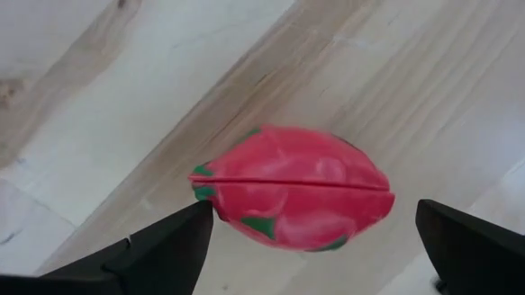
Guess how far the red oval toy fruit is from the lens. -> around 0.093 metres
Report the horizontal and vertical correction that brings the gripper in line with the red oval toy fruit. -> left by 0.014 metres and up by 0.014 metres
